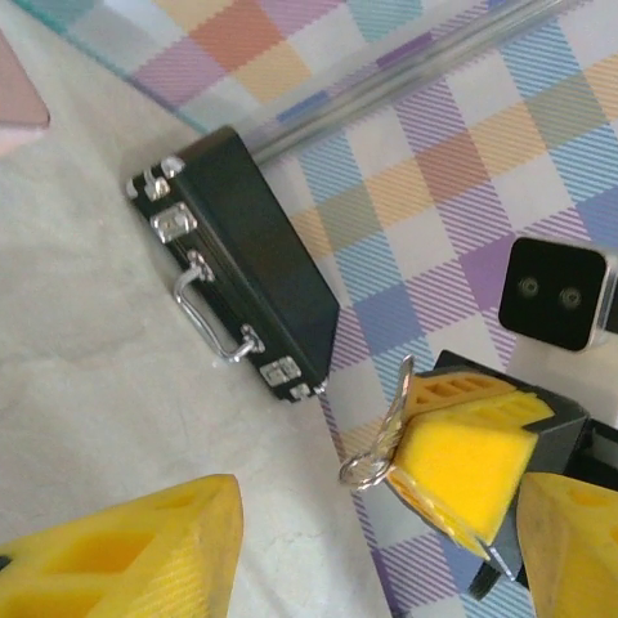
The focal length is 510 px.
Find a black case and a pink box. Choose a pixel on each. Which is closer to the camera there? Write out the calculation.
Black case: pixel (206, 200), depth: about 49.2 cm
Pink box: pixel (9, 112), depth: about 27.2 cm
Depths: 27.2 < 49.2
Answer: pink box
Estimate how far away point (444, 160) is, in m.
0.762
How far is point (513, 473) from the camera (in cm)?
14.0
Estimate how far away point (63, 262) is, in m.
0.381
